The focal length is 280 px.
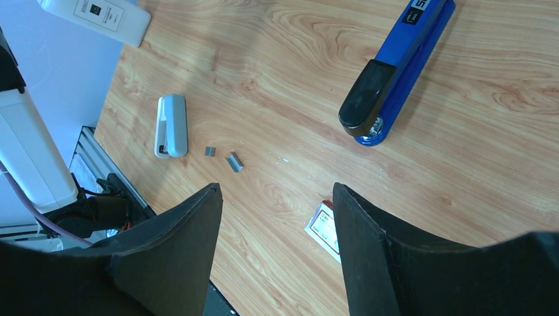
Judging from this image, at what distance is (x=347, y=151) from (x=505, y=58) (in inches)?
6.15

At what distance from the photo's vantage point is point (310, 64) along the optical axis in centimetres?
34.4

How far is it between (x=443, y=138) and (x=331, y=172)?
115mm

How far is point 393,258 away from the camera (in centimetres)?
6.8

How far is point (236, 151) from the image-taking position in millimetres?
401

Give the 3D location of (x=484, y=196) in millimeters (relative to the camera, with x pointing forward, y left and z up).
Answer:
(234, -174, -34)

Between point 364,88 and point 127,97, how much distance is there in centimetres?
53.2

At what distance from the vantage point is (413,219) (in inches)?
10.39

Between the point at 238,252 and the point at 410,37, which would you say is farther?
the point at 238,252

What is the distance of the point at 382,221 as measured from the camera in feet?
0.300

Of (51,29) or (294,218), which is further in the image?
(51,29)

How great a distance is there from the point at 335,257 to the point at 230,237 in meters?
0.160

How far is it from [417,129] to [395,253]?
23.3 cm

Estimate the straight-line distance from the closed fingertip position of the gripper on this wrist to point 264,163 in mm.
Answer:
223

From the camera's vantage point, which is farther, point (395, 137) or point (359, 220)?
point (395, 137)

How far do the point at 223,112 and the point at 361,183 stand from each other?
23.3 cm

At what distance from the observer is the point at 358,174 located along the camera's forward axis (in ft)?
0.977

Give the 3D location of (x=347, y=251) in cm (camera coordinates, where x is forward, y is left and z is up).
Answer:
(11.4, -2.8, -3.9)

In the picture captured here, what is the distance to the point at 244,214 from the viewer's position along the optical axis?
0.383m

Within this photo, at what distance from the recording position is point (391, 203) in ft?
0.906

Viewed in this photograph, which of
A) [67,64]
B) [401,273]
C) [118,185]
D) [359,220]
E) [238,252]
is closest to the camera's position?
[401,273]

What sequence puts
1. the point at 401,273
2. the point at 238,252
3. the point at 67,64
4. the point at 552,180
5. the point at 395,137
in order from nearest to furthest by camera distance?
1. the point at 401,273
2. the point at 552,180
3. the point at 395,137
4. the point at 238,252
5. the point at 67,64

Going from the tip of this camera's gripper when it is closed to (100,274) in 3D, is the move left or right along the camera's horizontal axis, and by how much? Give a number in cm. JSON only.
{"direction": "left", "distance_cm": 2.6}

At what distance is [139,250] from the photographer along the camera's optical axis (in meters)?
0.065

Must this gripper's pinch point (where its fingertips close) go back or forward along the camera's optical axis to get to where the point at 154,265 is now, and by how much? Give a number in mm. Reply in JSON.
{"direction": "back", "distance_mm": 79}

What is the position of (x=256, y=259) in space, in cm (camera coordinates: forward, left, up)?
(36.4, 2.6, -13.3)

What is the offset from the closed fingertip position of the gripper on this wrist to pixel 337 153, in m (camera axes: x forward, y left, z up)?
(0.164, -0.074, 0.022)
